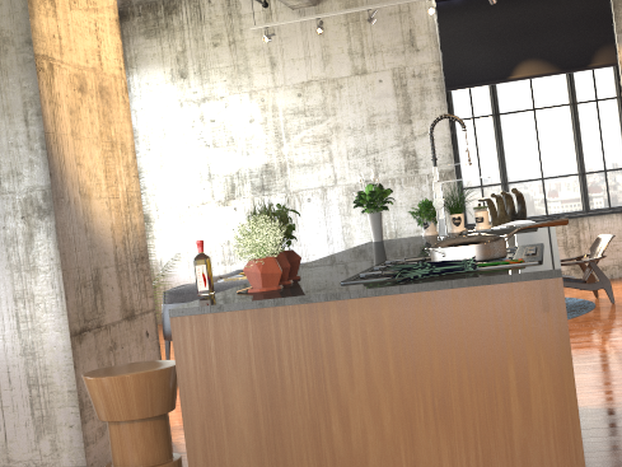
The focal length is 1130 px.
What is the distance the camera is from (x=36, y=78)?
654cm

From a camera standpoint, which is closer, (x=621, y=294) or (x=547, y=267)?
(x=547, y=267)

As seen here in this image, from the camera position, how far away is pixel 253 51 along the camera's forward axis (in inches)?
698

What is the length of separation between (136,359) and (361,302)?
4.30 meters

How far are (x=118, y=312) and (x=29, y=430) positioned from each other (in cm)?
106

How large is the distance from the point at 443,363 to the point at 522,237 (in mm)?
2382

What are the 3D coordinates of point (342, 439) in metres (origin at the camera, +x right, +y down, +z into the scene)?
(0.10, 0.65, 3.58)

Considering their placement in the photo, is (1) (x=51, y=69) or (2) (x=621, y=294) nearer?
(1) (x=51, y=69)

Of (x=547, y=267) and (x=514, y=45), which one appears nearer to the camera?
(x=547, y=267)

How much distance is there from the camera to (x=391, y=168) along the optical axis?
17367 mm

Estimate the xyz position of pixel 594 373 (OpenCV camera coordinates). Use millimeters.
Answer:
(2190, 1085, 8930)

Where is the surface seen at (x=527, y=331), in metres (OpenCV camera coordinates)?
(0.65, 0.29, 3.45)

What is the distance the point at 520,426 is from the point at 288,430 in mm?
722

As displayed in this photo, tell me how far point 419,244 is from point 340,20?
1155 cm

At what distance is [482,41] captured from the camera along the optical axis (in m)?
17.0

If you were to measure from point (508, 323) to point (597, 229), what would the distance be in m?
13.8

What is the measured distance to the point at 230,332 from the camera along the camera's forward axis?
11.9 ft

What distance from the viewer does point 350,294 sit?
3.55 meters

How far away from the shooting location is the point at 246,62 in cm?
1775

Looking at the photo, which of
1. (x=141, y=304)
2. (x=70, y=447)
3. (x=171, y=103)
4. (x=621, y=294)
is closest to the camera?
(x=70, y=447)

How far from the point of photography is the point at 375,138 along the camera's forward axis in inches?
685

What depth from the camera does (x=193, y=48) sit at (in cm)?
1791

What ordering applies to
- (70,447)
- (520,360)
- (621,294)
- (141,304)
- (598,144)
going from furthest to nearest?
(598,144) > (621,294) > (141,304) > (70,447) > (520,360)
